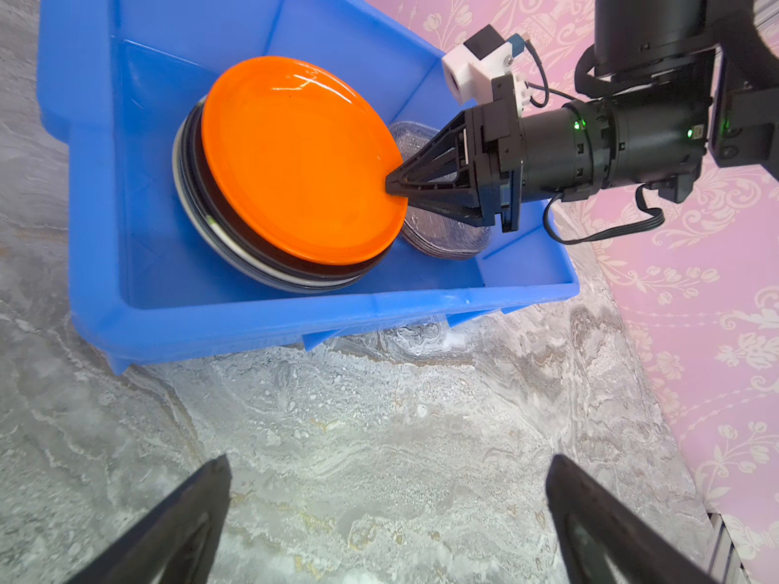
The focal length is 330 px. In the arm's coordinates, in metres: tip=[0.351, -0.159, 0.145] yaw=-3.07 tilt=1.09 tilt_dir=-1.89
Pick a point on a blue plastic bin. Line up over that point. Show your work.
Blue plastic bin: pixel (130, 57)
Where the gripper would land: (253, 474)
Offset right in the picture ≈ -0.132 m
Offset up in the picture ≈ 0.241 m
Picture right, in the arm's axes = (cos(yaw), sin(yaw)) = (cos(-3.07), sin(-3.07)) = (-0.997, -0.072)
Picture up, in the arm's axes = (-sin(yaw), cos(yaw)) = (0.072, -0.997)
Move = offset right × picture right + offset up × picture up = -0.132 × (-0.997, -0.072) + 0.241 × (0.072, -0.997) = (0.149, -0.231) m
New position = tip + move = (0.351, -0.159) + (0.149, -0.231) = (0.500, -0.390) m
Length of the move = √(0.149² + (-0.231)²) = 0.275 m
Already lined up (within 0.02 m)? 0.275 ≥ 0.02, so no
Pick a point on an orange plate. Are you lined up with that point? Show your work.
Orange plate: pixel (299, 144)
Where the gripper would land: (253, 474)
Offset right in the picture ≈ -0.019 m (measured in the arm's xy plane; from this camera angle, the point appears right of the landing spot)
Offset up in the picture ≈ 0.196 m
Picture right, in the arm's axes = (cos(yaw), sin(yaw)) = (cos(-3.07), sin(-3.07)) = (-0.997, -0.072)
Picture up, in the arm's axes = (-sin(yaw), cos(yaw)) = (0.072, -0.997)
Move = offset right × picture right + offset up × picture up = -0.019 × (-0.997, -0.072) + 0.196 × (0.072, -0.997) = (0.033, -0.194) m
New position = tip + move = (0.351, -0.159) + (0.033, -0.194) = (0.384, -0.353) m
Length of the move = √(0.033² + (-0.194)²) = 0.197 m
Lined up (within 0.02 m)? 0.197 ≥ 0.02, so no
